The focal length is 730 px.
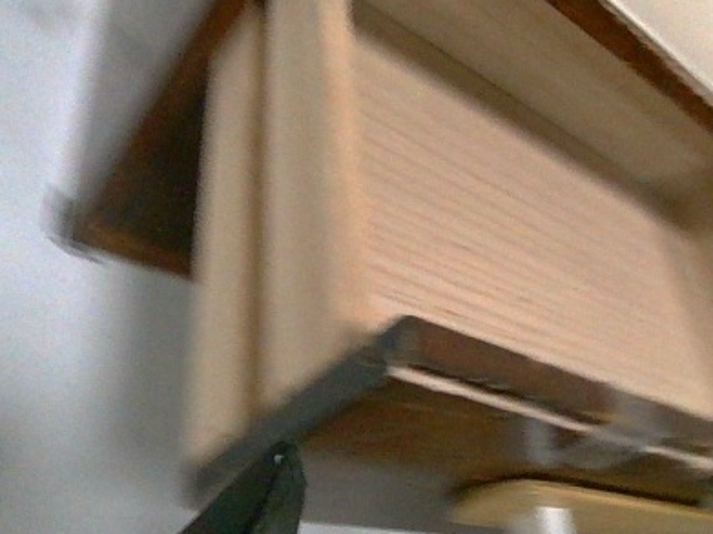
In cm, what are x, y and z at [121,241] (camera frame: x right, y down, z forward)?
(-10.1, -1.1, 33.2)

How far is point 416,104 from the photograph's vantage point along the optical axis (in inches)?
12.56

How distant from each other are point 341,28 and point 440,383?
12.4 cm

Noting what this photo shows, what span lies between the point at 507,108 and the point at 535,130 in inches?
0.81

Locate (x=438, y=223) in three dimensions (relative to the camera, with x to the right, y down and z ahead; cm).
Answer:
(3.4, -1.8, 30.0)

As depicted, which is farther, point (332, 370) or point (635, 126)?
point (635, 126)

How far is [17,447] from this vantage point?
0.268 meters

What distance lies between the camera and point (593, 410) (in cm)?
14.5

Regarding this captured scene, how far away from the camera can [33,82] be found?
365mm

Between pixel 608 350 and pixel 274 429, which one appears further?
pixel 608 350

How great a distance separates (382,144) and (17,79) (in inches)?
7.20

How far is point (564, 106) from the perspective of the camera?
0.368 meters

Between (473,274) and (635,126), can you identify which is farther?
(635,126)

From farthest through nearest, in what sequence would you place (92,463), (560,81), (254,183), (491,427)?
(560,81) → (92,463) → (254,183) → (491,427)

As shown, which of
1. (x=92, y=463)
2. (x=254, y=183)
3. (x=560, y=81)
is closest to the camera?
(x=254, y=183)

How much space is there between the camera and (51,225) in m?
0.326

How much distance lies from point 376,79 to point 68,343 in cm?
16.3

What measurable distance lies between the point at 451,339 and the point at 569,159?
0.909 ft

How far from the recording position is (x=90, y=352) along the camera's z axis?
30.3 cm

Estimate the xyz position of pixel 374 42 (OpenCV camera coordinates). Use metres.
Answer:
(0.009, -0.095, 0.315)

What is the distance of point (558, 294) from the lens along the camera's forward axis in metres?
0.330

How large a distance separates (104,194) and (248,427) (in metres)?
0.176

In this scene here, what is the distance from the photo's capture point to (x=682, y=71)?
1.032ft
